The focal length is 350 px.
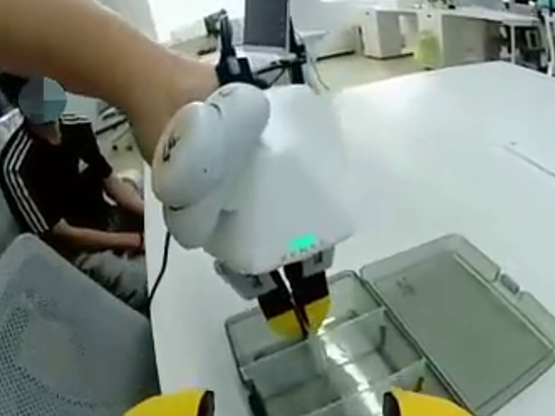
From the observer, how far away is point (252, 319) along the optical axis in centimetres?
27.4

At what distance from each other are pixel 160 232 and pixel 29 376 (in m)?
0.304

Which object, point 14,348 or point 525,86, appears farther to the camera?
point 525,86

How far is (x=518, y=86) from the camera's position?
76.8cm

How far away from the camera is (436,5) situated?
3.737m

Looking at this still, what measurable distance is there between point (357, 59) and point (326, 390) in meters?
5.168

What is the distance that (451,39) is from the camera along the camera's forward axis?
3.467 metres

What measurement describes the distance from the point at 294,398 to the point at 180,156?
218 mm

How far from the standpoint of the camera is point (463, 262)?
0.302 meters

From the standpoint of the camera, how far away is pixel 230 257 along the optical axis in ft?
0.452

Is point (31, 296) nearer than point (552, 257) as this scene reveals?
Yes

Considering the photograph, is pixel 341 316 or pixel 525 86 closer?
pixel 341 316

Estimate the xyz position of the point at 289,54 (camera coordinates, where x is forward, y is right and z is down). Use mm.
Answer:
(861, 29, -401)

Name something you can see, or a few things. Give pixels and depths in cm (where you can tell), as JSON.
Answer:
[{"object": "person", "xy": [66, 188]}, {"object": "chair", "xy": [24, 381], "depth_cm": 19.8}, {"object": "box", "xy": [342, 405], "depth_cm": 19.1}]

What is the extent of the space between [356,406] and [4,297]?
282mm

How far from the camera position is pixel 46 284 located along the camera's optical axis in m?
0.264

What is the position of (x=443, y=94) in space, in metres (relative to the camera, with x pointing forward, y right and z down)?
(0.758, 0.397, -0.280)

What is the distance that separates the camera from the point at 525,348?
0.213 metres
